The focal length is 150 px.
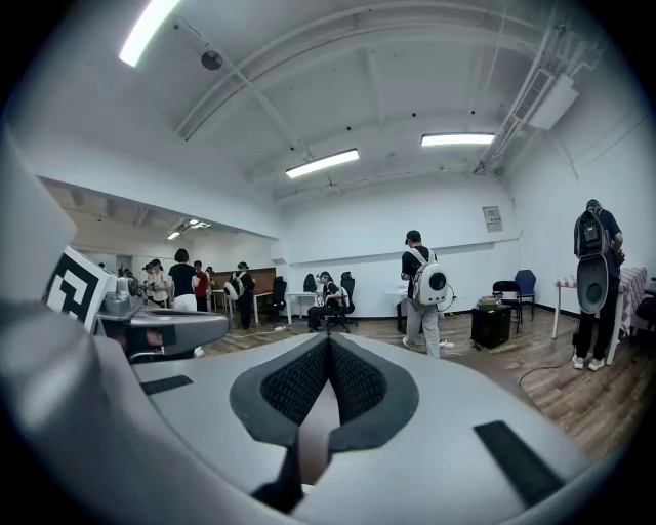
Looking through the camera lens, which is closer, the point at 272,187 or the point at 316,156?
the point at 316,156

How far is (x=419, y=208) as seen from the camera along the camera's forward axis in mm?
3335

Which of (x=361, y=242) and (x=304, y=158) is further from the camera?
(x=361, y=242)

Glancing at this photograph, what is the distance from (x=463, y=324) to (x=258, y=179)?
5.649 meters

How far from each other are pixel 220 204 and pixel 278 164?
155.7 centimetres

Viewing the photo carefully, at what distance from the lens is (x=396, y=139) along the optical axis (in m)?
2.538

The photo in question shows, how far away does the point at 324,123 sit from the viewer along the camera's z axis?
7.368 ft

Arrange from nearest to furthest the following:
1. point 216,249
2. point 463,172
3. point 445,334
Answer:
point 445,334, point 463,172, point 216,249

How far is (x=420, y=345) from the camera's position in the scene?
200.3 centimetres

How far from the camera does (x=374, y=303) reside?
11.893ft

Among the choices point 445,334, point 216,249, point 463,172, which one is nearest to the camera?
point 445,334

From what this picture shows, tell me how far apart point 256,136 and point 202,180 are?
4.412ft

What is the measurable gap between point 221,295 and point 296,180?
520.6 centimetres

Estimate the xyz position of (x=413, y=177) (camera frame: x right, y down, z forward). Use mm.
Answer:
(2116, -1987, 3402)

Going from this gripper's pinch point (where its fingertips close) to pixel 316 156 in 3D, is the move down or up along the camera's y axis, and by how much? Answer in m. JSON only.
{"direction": "up", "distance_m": 2.253}

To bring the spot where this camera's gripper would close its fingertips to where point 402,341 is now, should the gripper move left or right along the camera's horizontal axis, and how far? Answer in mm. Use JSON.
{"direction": "right", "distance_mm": 1208}

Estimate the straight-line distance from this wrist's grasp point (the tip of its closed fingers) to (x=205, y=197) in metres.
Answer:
3.549

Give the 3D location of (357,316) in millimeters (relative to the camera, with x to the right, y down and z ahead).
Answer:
(705, 1487, 3752)

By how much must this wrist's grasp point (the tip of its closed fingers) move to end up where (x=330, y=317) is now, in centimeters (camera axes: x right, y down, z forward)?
(4.5, 152.2, 382.4)

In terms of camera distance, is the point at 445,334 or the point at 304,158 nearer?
the point at 445,334

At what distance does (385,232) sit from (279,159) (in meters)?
2.977

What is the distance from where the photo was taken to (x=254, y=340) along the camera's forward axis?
269.8 cm

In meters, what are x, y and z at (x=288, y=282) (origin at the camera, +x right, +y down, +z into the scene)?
(-1.186, 0.742, 4.456)

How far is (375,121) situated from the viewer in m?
2.183

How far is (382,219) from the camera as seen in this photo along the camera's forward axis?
11.992 feet

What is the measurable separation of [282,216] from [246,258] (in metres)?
2.137

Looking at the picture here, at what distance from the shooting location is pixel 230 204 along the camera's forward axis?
9.818ft
